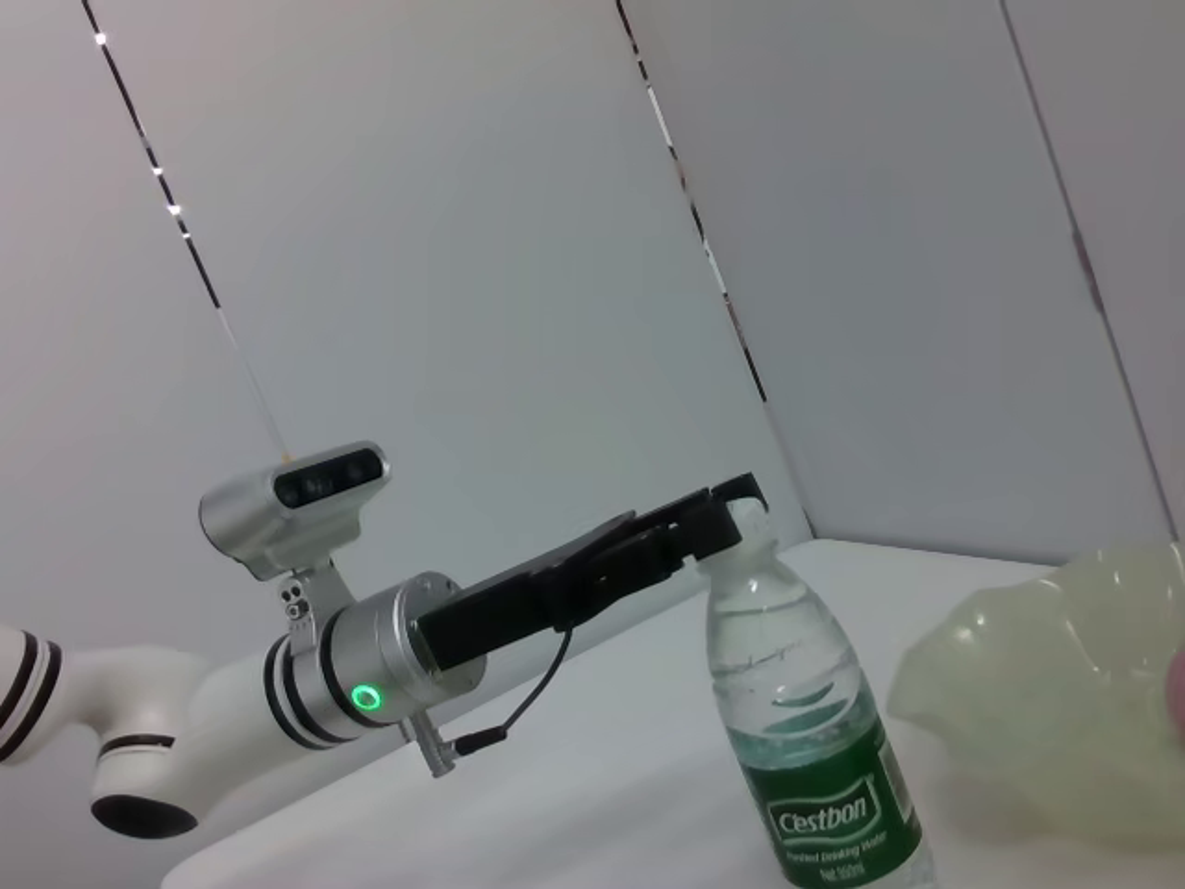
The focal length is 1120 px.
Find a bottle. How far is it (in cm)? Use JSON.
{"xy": [797, 704], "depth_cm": 43.3}
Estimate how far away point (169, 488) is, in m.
0.86
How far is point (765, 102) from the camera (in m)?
0.83
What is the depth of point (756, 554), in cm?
43.6
